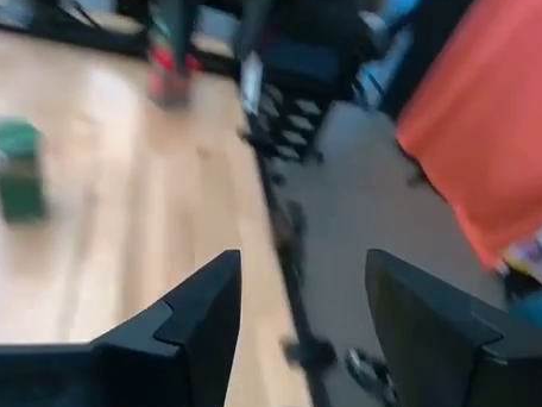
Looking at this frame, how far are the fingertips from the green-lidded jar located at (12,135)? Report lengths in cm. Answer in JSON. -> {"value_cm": 35.2}
